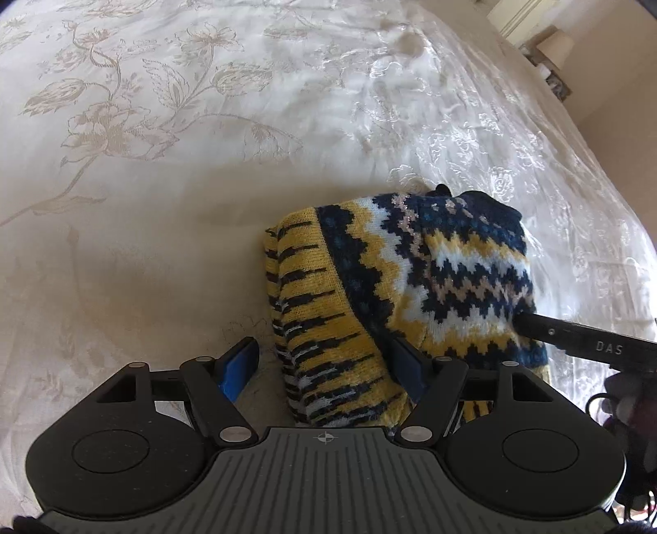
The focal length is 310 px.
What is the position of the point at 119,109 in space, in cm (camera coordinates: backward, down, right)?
(-16.4, -12.2, -15.3)

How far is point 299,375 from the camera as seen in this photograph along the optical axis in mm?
137

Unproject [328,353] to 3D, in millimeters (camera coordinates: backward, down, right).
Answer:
(-138, 37, 2)

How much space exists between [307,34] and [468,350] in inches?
14.73

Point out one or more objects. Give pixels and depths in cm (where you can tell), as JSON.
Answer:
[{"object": "cream bedspread", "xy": [164, 205], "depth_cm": 15.4}, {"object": "lamp", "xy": [554, 49]}, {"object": "folded knit sweater", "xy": [410, 279], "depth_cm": 17.0}]

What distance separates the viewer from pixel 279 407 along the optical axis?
0.140m

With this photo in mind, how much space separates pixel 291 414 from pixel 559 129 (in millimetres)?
1019

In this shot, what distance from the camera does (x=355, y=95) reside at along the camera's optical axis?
10.34 inches

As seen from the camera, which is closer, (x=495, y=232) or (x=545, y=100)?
(x=495, y=232)

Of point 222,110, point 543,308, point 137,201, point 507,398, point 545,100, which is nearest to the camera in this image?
point 507,398

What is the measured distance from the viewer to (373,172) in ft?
0.743

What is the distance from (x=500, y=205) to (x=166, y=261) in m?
0.266

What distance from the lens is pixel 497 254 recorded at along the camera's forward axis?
20.6cm

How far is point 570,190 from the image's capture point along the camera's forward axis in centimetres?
38.8

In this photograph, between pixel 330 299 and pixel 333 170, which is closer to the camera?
pixel 330 299

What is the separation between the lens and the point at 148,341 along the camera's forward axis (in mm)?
123

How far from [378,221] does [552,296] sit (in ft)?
0.854

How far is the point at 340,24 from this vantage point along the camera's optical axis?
13.28 inches
